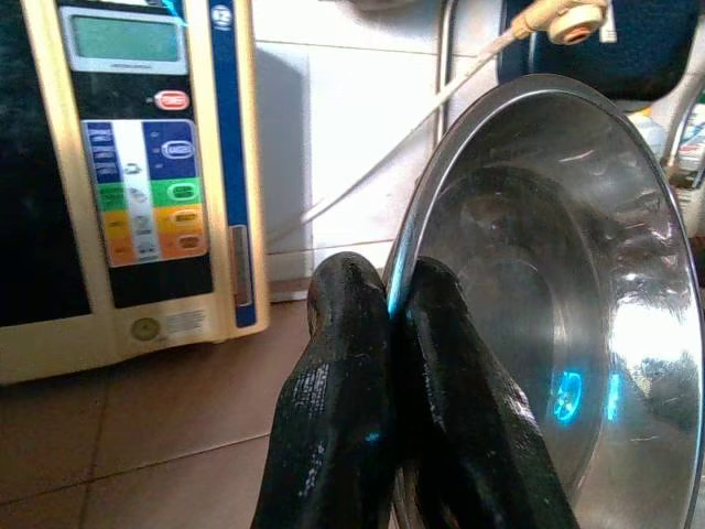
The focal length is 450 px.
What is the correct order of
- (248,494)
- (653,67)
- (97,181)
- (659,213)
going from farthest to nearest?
(653,67) → (97,181) → (248,494) → (659,213)

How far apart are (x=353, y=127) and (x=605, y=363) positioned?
1.363 feet

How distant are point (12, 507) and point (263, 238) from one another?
0.737ft

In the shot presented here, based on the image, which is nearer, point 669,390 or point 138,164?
point 669,390

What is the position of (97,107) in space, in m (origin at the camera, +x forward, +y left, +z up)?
(0.278, 0.164, 0.099)

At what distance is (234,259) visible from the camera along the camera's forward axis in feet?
1.150

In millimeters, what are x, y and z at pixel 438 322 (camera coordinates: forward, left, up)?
(75, -14, -10)

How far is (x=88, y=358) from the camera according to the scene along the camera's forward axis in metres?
0.320

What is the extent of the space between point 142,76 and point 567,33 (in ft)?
1.187

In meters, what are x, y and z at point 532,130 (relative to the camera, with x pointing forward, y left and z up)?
(0.150, -0.059, 0.045)

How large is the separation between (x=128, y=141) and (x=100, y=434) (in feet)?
0.636

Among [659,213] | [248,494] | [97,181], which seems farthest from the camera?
[97,181]

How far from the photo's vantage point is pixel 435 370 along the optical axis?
6.7cm

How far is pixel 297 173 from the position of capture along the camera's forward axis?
20.61 inches

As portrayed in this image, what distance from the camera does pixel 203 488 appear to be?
0.830 feet

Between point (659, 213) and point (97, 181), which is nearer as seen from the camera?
point (659, 213)

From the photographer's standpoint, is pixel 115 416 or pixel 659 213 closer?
pixel 659 213

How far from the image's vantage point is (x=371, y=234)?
1.927 feet

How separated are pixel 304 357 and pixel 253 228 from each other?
29.5 centimetres

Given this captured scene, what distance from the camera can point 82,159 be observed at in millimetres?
282

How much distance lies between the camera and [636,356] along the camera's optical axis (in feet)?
0.635

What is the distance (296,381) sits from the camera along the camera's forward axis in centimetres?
6.5

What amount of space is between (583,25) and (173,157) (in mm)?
370
